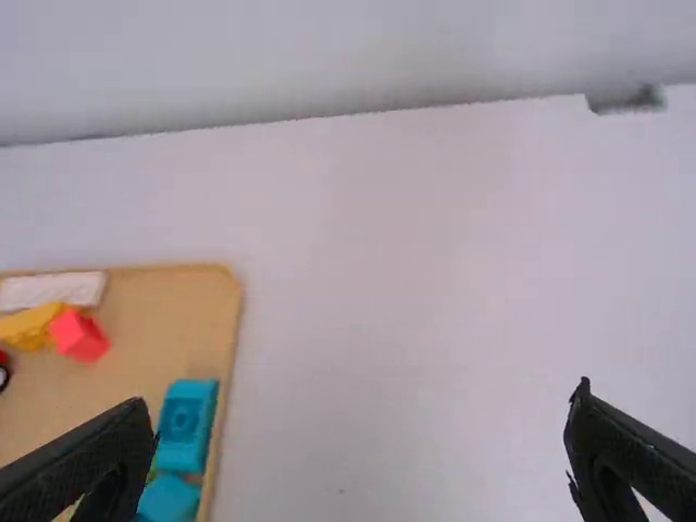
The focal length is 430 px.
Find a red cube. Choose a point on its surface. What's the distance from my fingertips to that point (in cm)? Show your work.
Where the fingertips would meet: at (359, 419), depth ≈ 9.5 cm
Red cube: at (78, 337), depth ≈ 32.3 cm
Ahead = object depth - fingertip depth = 32.3 - 9.5 = 22.8 cm
Right of the fingertips ≈ -21.4 cm
Down from the fingertips ≈ 2.1 cm
Total distance = √(ahead² + right² + down²) = √(22.8² + (-21.4)² + 2.1²) = 31.3 cm
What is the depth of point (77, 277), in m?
0.375
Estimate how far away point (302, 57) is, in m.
0.416
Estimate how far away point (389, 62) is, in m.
0.418
